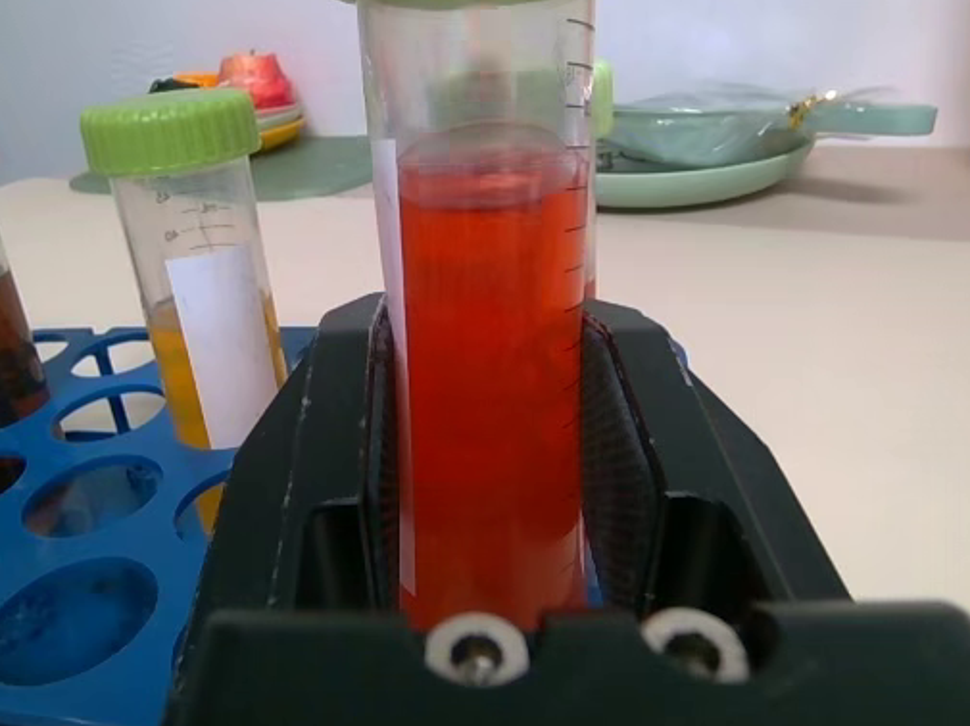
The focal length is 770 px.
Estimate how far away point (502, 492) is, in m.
0.09
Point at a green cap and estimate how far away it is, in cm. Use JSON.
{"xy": [185, 129], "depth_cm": 15.0}
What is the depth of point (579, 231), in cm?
8.9
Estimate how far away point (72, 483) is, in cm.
17.1
